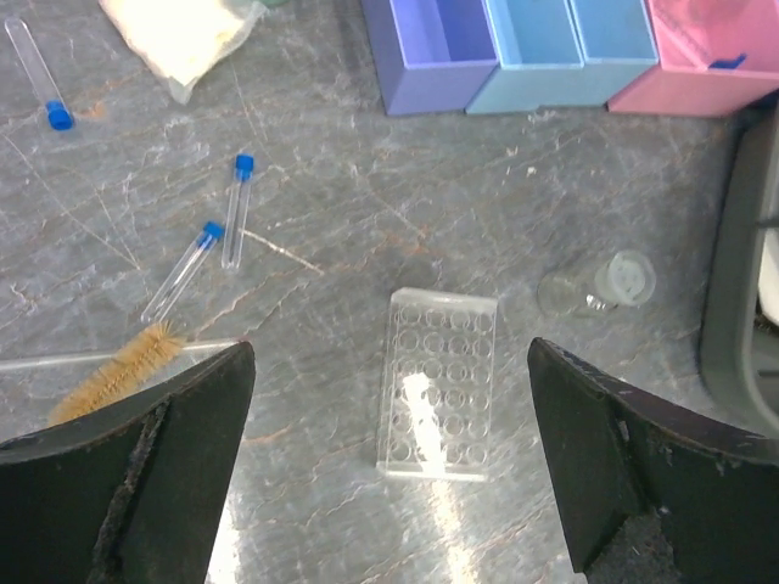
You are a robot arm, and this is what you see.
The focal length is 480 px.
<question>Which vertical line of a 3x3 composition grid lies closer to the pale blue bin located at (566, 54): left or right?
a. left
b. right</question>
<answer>b. right</answer>
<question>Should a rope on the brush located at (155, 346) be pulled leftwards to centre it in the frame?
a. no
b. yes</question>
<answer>a. no</answer>
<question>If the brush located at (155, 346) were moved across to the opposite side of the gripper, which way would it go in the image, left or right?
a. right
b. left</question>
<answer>a. right</answer>
